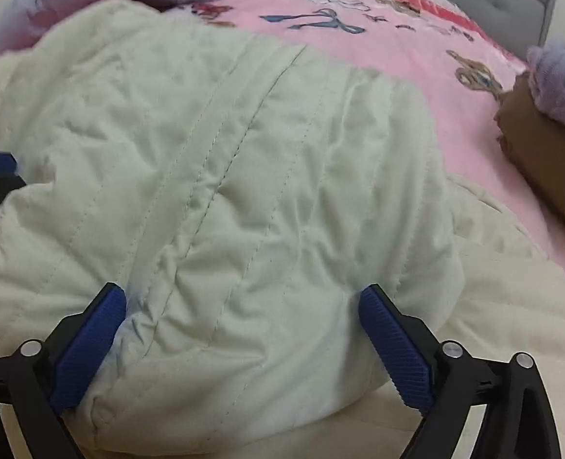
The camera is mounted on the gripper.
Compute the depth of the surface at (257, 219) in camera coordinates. ~0.106 metres
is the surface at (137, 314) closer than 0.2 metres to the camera Yes
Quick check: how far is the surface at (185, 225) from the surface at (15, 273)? ~0.071 metres
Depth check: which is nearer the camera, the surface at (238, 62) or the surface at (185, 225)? The surface at (185, 225)
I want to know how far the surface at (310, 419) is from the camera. ~0.091 metres
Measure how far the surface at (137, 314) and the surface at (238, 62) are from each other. ~0.129 metres
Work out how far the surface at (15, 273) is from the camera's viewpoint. ~0.078 metres
